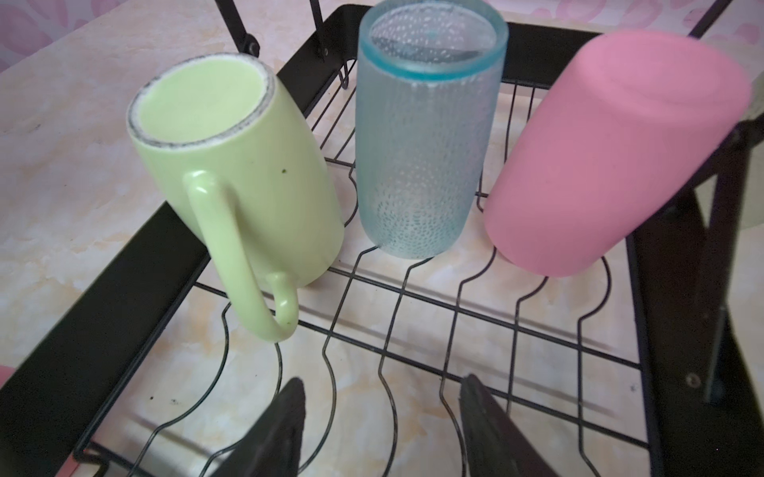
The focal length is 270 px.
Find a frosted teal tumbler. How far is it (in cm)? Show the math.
Pixel: (417, 144)
Opposite edges: (355, 125), (490, 131)
Size in the image = sqrt((490 - 355)^2 + (131 - 125)^2) = 135 px
Real size ≈ 6.2 cm
Depth = focal length * real size / size in the image = 270 * 6.2 / 135 = 12.4 cm
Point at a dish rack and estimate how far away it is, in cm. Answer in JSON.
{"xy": [104, 330], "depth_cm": 13.9}
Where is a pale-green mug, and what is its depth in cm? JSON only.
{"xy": [240, 165], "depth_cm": 10.1}
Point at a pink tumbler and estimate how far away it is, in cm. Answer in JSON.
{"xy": [612, 157], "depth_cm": 10.6}
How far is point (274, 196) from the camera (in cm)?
11.6
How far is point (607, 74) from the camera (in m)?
0.103
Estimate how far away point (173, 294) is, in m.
0.173
